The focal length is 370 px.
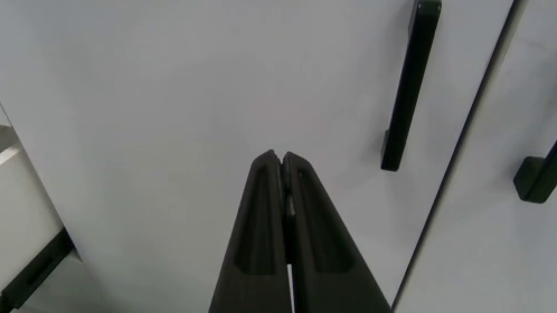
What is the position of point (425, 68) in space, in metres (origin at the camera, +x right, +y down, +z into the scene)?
(0.070, -0.042, 0.179)

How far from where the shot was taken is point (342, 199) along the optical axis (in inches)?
10.27

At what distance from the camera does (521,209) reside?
23.0 cm

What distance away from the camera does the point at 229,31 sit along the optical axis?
21.1 cm

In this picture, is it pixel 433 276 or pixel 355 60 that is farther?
pixel 433 276

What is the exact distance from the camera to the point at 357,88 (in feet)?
0.685

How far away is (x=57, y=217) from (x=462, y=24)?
1.522 ft

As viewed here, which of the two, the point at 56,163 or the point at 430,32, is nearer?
the point at 430,32

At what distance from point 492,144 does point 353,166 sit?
7.8cm

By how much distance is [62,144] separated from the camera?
326 mm

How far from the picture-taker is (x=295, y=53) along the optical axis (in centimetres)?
20.7

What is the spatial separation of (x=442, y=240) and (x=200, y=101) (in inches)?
7.66

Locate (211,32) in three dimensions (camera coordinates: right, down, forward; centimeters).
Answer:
(-3.9, -7.2, 21.5)

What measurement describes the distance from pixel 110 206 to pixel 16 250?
142mm

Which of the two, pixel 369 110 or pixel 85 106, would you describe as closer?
pixel 369 110

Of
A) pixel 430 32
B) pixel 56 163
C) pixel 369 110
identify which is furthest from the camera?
pixel 56 163

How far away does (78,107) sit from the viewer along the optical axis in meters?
0.289

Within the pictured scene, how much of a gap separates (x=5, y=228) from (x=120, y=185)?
161 millimetres

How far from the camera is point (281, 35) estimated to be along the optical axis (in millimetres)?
204

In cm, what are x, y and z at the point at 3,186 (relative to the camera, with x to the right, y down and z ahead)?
(-28.8, 3.1, 36.2)

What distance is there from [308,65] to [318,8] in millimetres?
31

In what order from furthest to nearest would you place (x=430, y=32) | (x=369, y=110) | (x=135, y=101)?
(x=135, y=101) → (x=369, y=110) → (x=430, y=32)

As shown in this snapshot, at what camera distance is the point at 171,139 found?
27.7 cm
